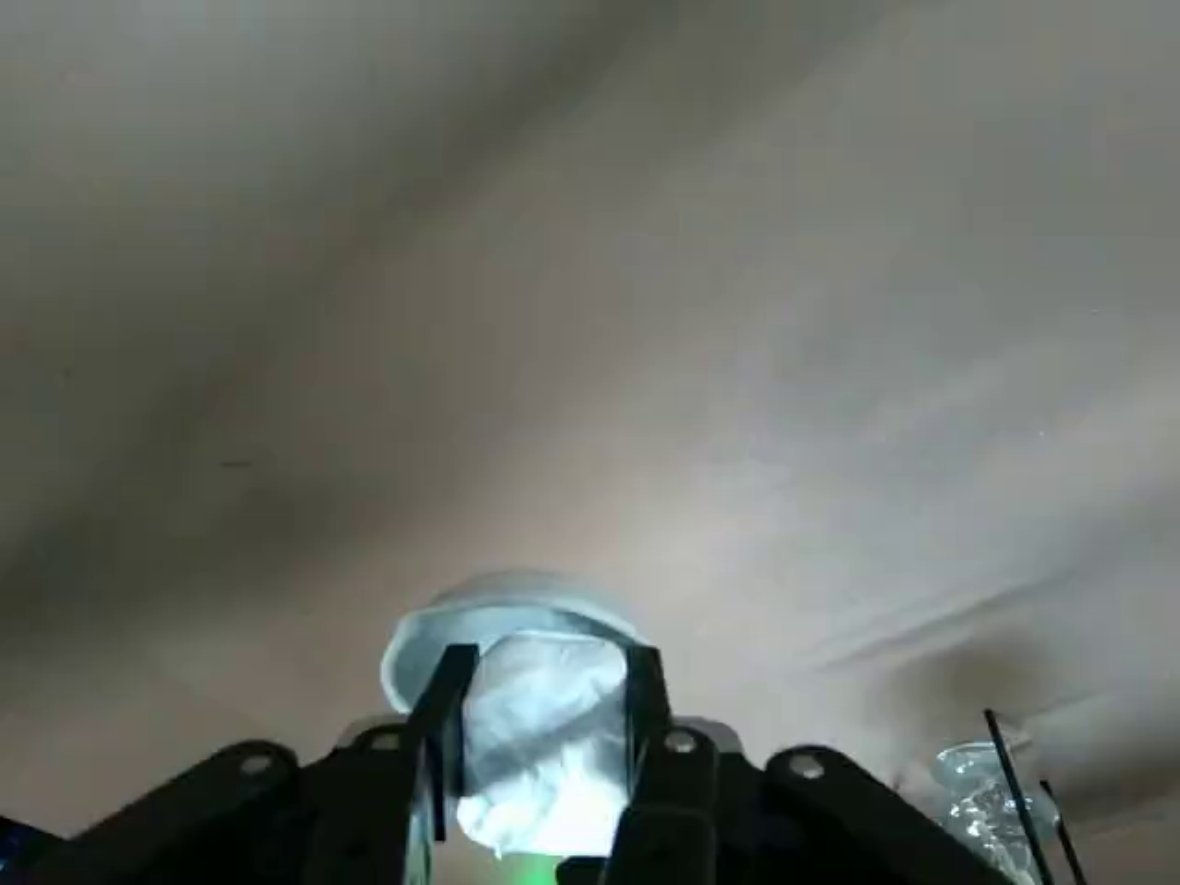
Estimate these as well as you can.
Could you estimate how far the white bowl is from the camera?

16.7 cm

